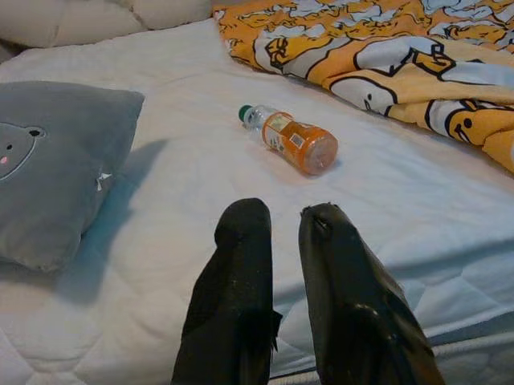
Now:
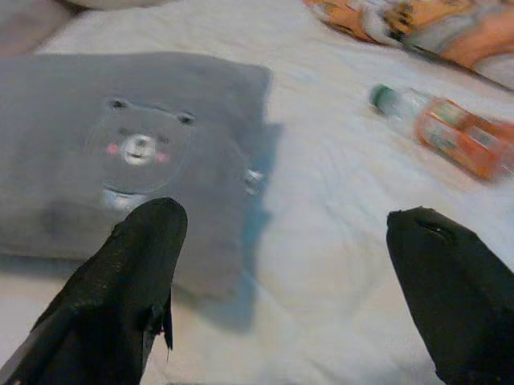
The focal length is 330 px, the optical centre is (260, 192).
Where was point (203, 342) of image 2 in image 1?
[52, 314]
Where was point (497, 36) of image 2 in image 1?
[339, 63]
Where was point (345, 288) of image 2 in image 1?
[176, 263]
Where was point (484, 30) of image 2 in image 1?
[331, 59]
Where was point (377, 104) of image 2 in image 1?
[243, 120]
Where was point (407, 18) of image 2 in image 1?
[284, 51]
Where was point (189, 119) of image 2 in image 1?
[39, 131]
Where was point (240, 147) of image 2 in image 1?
[89, 152]
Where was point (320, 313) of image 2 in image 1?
[152, 283]
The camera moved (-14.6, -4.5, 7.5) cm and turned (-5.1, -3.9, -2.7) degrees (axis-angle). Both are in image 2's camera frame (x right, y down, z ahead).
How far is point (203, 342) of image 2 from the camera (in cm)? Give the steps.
Same point in image 1: (52, 314)
Lens distortion: small
Corrected for the turn = (52, 314) rotated by (5.1, 3.9, 2.7) degrees = (83, 269)
Parallax in x = 83 - 203 = -120 px
Pixels from centre = 83 - 260 = -177 px
Depth = (focal length * move right - pixels from centre * move ahead) / parallax = (330 * (-14.6) - (-177) * 7.5) / (-120) = (-4818 - (-1327.5)) / (-120) = -3490.5 / (-120) = 29.1 cm
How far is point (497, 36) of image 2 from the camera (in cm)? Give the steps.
Same point in image 1: (339, 63)
Lens distortion: small
Corrected for the turn = (339, 63) rotated by (5.1, 3.9, 2.7) degrees = (374, 30)
Parallax in x = 374 - 497 = -123 px
Pixels from centre = 374 - 260 = 114 px
Depth = (focal length * move right - pixels from centre * move ahead) / parallax = (330 * (-14.6) - 114 * 7.5) / (-123) = (-4818 - 855) / (-123) = -5673 / (-123) = 46.1 cm
